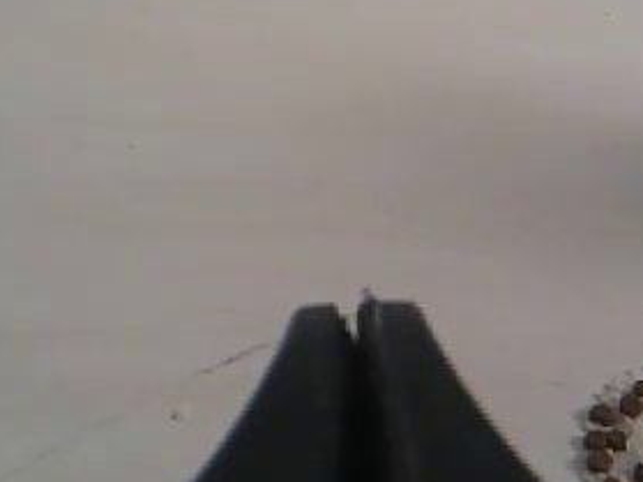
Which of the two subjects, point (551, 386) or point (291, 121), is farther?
point (291, 121)

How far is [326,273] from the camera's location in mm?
441

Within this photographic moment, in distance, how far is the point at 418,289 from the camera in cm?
43.7

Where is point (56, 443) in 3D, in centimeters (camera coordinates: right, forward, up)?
(-8.3, 37.1, -6.2)

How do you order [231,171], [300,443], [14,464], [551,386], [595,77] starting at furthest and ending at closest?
[595,77] > [231,171] > [551,386] > [14,464] > [300,443]

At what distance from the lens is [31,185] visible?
47.5cm

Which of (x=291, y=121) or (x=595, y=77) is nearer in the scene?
(x=291, y=121)

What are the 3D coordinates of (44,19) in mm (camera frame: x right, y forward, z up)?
(-145, 586, 115)

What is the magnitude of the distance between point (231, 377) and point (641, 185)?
0.698 feet

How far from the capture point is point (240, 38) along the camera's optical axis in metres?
0.583

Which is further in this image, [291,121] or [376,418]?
[291,121]

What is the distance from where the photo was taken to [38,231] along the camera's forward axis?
0.452m

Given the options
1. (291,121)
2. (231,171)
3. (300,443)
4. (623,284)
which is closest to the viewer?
(300,443)

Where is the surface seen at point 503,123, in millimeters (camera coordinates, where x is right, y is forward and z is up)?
(87, 534, 55)

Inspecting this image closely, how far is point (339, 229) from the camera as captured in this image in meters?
0.463

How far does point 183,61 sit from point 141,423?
0.236m

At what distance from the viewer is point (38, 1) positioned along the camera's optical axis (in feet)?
1.973

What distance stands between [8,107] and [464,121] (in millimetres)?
212

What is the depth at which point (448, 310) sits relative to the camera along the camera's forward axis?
42.9 cm

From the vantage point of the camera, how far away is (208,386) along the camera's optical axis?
0.393 meters

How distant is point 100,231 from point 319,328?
353mm

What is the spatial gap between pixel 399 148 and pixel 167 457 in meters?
0.198

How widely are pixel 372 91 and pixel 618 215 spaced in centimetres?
13.6
